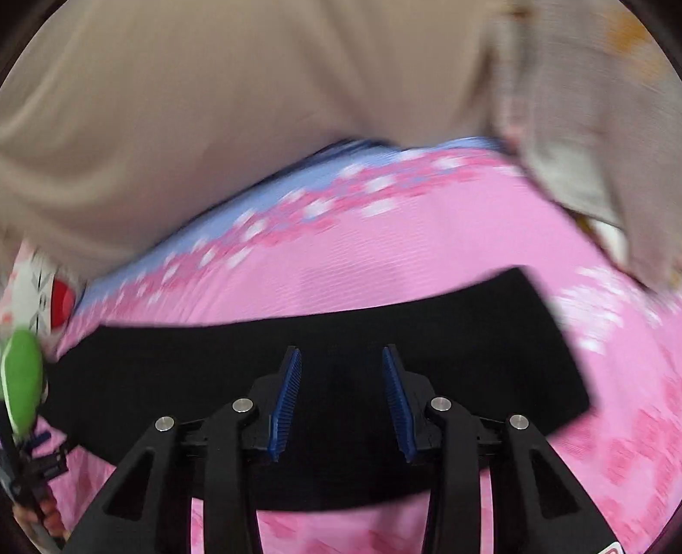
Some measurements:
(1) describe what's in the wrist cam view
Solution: A two-jaw gripper with blue pads is over a black piece of fabric on a pink patterned bedspread, with a beige cloth-covered object behind it and another gripper with a green object at the left edge.
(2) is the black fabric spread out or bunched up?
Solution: It's spread out mostly flat.
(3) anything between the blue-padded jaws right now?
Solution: No, the jaws are open and don't appear to be gripping anything.
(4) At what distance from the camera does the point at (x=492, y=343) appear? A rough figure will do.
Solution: 150mm.
